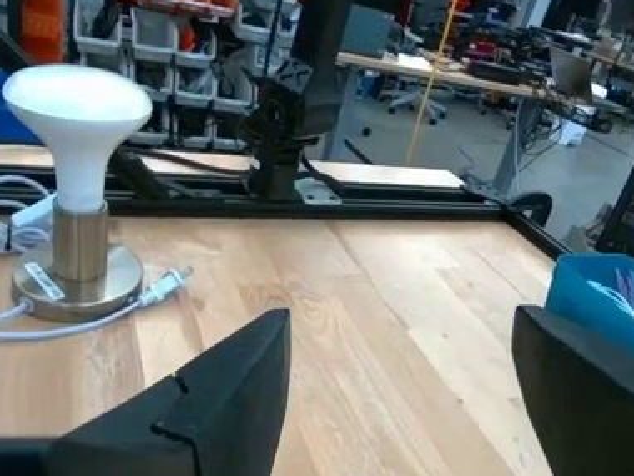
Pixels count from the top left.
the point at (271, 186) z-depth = 63 cm
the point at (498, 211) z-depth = 79 cm
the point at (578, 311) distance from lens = 54 cm
